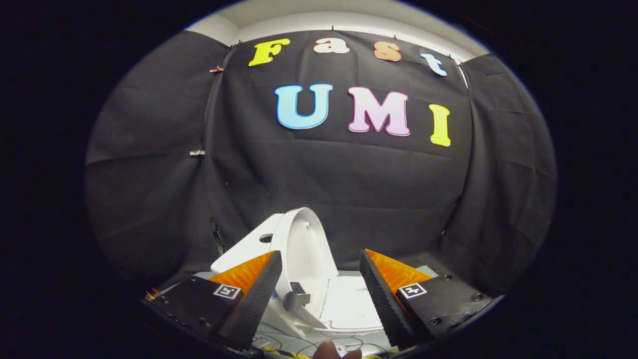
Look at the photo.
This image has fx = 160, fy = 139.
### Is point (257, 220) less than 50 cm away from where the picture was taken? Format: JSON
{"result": false}

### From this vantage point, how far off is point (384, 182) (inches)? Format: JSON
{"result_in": 34.3}

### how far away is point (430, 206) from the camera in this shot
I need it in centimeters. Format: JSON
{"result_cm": 87.0}

